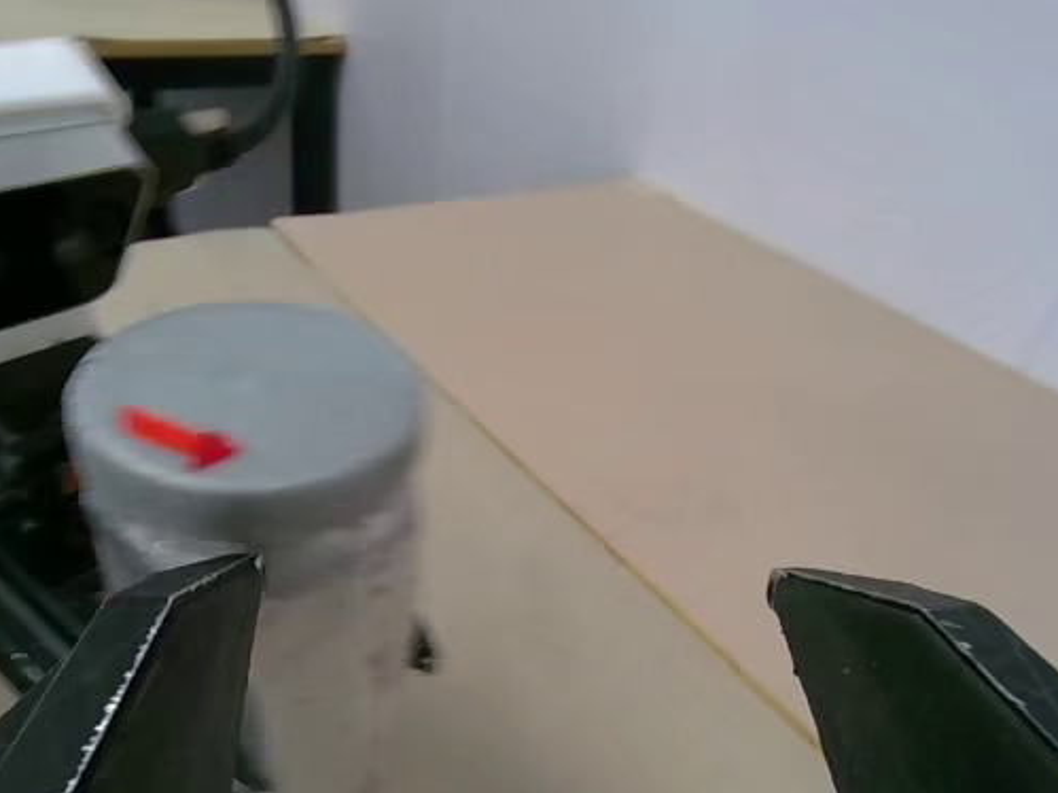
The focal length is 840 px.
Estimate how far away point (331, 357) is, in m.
0.132
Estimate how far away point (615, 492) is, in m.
0.439
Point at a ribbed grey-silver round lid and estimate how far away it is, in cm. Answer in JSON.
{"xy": [310, 395], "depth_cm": 12.6}
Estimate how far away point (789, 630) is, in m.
0.099
